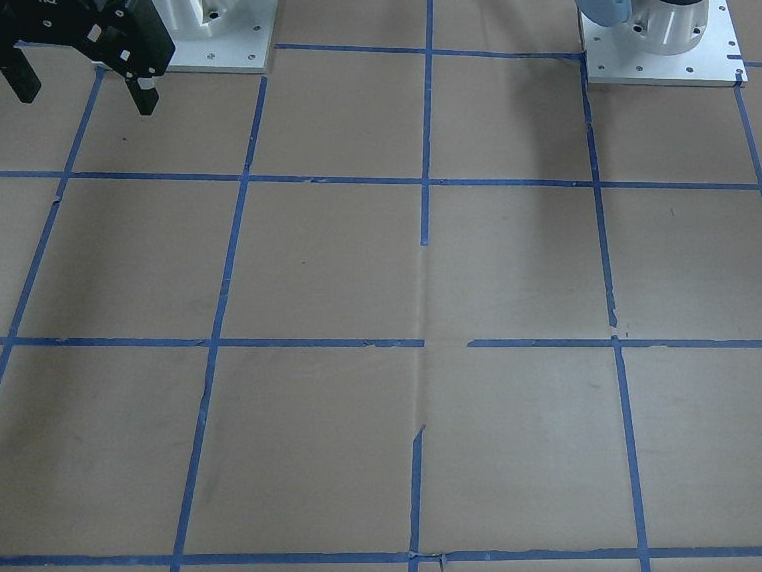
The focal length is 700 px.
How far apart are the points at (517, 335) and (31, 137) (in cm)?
73.7
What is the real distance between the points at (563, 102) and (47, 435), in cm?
79.2
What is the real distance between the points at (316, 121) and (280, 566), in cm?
59.0
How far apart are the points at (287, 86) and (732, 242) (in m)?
0.68
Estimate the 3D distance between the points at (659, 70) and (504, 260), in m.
0.42
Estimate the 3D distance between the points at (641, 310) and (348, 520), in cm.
43.0
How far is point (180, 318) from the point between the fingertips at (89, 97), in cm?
38.7
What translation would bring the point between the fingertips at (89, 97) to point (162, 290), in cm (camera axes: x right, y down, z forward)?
-9.6, 17.2, 33.5
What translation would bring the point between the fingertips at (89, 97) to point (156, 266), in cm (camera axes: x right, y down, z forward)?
-10.9, 14.3, 34.7
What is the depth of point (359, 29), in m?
1.10
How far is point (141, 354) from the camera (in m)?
0.83
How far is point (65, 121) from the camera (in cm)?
99.2
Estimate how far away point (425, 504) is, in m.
0.76
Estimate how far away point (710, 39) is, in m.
1.11
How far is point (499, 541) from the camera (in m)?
0.74
